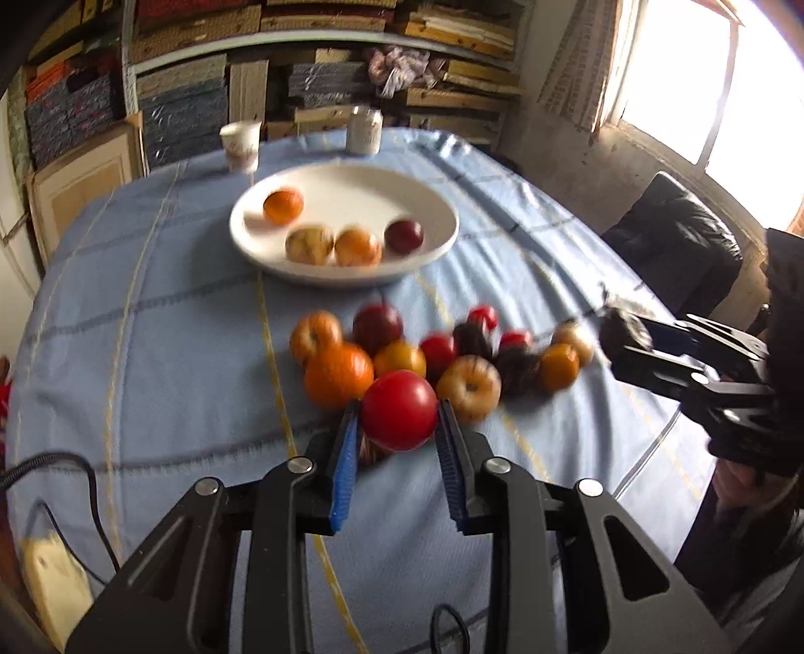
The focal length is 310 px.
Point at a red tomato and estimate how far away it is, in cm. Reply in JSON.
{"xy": [399, 410], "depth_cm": 10.6}
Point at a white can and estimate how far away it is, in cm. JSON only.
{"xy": [364, 131], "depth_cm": 47.3}
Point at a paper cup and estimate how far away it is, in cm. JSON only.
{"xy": [241, 146], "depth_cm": 39.1}
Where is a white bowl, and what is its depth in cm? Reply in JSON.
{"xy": [431, 200], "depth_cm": 36.9}
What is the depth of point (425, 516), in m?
0.165
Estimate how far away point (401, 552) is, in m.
0.148
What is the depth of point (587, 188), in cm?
123.6
